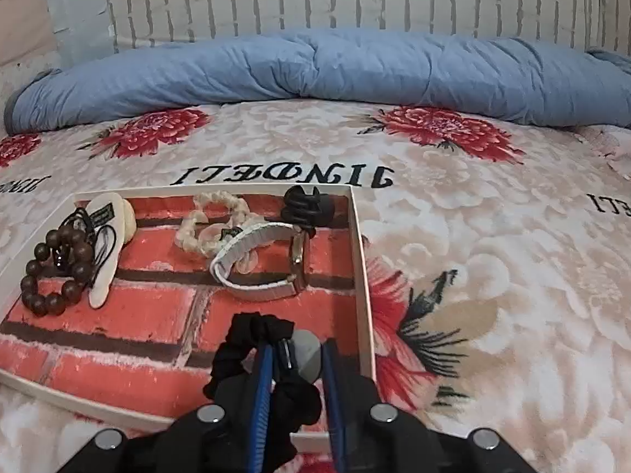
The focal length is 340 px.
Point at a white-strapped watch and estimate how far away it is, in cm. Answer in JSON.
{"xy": [261, 234], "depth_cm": 27.2}
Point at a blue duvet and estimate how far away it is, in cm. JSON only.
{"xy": [512, 80], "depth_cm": 54.8}
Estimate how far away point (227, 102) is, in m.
0.705
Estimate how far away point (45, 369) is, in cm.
20.1
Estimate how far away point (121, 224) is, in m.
0.291
